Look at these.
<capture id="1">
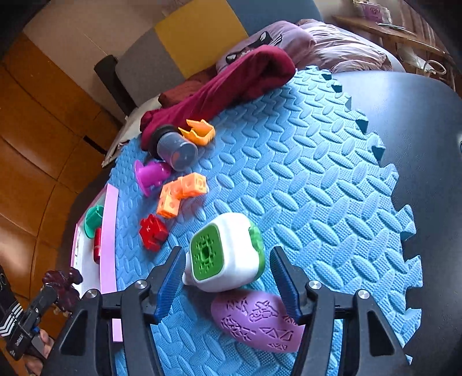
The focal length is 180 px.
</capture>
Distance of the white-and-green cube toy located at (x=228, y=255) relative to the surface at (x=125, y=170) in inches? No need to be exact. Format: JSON {"answer_in": 15}
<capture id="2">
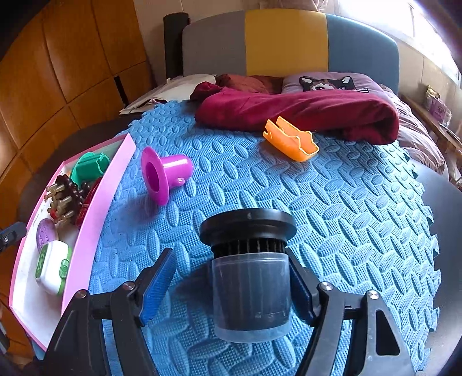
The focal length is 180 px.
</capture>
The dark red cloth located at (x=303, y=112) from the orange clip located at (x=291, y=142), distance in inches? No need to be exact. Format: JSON {"answer_in": 3}
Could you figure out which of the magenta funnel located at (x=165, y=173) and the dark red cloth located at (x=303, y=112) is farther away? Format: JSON {"answer": "dark red cloth"}
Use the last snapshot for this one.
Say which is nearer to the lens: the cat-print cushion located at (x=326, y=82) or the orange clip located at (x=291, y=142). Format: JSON {"answer": "orange clip"}
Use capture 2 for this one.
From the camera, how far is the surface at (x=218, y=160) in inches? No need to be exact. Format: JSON {"answer_in": 8}
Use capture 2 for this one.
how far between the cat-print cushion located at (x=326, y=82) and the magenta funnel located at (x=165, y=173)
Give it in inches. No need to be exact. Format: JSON {"answer_in": 25}
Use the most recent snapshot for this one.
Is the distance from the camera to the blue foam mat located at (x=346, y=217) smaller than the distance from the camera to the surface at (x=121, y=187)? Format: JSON {"answer": true}
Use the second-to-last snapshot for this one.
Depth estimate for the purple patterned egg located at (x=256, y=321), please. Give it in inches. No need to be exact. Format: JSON {"answer_in": 4}
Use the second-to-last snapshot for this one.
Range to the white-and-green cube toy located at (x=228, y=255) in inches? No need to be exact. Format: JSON {"answer_in": 4}
